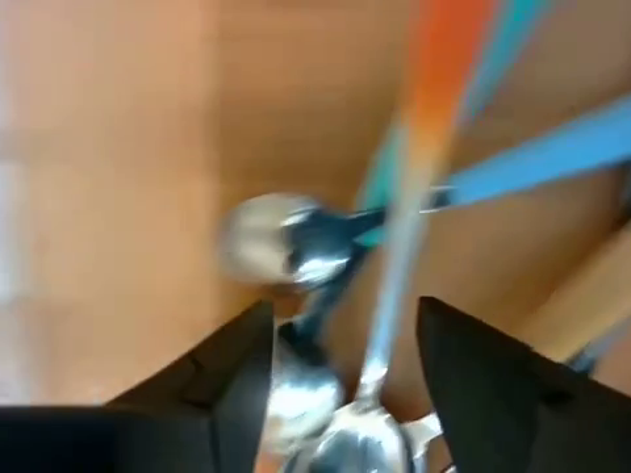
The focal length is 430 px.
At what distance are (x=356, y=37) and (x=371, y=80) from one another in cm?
1.2

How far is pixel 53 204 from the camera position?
0.129 m

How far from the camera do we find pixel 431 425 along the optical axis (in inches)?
5.24

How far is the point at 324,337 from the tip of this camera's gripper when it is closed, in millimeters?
25

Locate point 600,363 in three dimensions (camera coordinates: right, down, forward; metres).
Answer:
(0.082, 0.037, 0.123)

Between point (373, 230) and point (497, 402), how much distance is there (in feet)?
0.190

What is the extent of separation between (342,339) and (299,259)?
1.24 inches

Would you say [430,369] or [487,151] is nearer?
[430,369]

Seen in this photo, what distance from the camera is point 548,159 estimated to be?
11.0cm

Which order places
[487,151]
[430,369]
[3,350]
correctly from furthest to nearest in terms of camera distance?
1. [3,350]
2. [487,151]
3. [430,369]

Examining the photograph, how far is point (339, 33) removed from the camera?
0.374 feet

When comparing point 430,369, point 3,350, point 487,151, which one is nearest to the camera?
point 430,369

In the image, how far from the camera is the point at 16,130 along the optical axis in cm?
12.5

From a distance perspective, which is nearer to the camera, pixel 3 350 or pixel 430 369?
pixel 430 369

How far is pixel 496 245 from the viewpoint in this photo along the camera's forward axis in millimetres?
122

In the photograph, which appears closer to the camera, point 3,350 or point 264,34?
point 264,34

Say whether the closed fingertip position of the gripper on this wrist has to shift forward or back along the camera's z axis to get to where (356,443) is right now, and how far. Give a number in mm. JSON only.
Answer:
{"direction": "forward", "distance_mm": 24}

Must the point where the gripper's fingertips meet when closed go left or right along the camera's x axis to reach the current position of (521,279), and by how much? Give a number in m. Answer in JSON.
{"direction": "right", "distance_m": 0.051}

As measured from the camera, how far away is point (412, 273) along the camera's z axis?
12.4 centimetres

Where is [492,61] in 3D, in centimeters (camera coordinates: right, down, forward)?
(4.5, -4.5, 10.9)

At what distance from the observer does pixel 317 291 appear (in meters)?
0.125

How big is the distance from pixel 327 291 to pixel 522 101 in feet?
0.241

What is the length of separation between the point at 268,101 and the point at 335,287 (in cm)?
5.6

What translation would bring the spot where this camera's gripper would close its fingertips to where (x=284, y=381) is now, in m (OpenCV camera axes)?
(-0.017, 0.023, 0.015)

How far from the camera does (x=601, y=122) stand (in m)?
0.109

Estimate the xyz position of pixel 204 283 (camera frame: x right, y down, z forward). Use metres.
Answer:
(-0.034, 0.014, 0.130)

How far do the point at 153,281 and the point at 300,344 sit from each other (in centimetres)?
5.0
